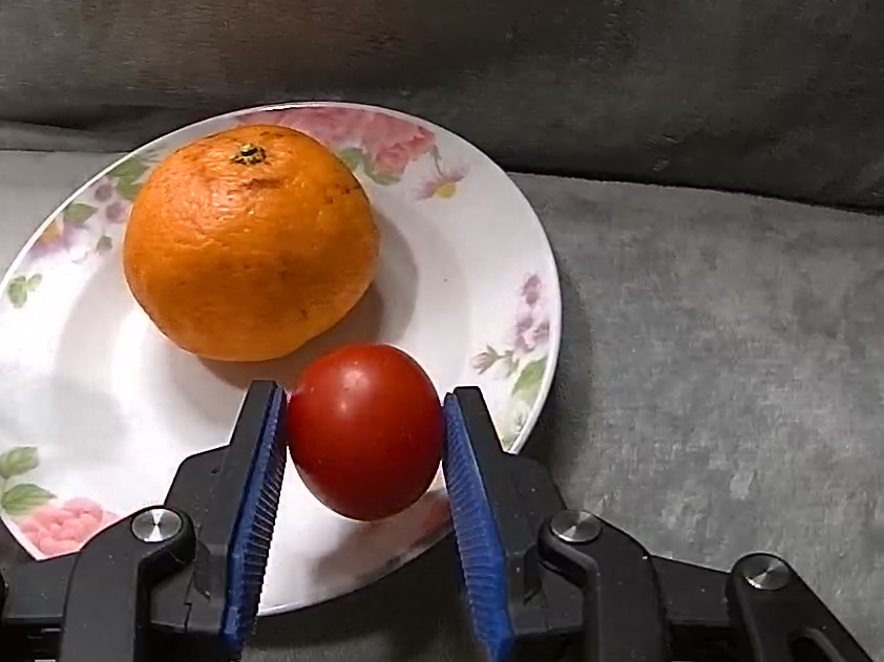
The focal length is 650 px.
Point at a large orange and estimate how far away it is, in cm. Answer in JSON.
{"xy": [250, 233], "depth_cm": 16.2}
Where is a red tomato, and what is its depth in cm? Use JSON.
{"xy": [366, 427], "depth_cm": 10.8}
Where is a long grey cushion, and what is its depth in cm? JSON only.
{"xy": [851, 393], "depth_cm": 14.9}
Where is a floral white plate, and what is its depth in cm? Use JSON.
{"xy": [87, 408], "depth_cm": 18.7}
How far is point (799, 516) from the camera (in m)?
0.132
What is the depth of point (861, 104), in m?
0.165
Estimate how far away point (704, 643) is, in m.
0.061
